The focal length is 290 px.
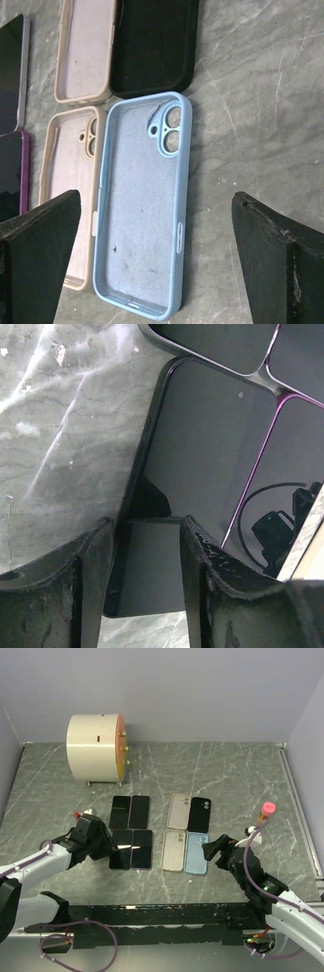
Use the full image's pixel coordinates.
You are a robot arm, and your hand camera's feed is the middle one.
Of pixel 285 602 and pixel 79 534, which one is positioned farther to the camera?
pixel 79 534

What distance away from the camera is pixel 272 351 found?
0.149 m

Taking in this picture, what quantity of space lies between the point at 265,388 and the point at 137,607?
5.83 inches

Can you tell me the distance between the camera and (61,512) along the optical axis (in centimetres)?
13.8

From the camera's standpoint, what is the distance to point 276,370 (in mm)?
154

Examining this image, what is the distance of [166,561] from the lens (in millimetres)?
178

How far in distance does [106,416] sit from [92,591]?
7.5cm

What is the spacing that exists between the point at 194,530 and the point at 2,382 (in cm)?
9.3

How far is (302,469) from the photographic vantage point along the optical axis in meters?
0.194

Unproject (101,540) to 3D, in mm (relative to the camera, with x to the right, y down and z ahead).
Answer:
(-24, 21, 115)

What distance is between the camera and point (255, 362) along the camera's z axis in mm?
147

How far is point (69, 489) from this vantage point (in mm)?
136

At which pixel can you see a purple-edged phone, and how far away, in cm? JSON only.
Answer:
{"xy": [290, 459], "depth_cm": 18.3}

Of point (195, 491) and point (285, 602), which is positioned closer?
point (285, 602)

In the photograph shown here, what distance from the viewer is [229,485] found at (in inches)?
6.75

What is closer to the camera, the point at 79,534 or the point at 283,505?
the point at 79,534

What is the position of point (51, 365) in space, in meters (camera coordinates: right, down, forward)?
(-0.043, -0.048, 0.114)

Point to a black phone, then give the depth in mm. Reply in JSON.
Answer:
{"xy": [202, 452], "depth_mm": 155}
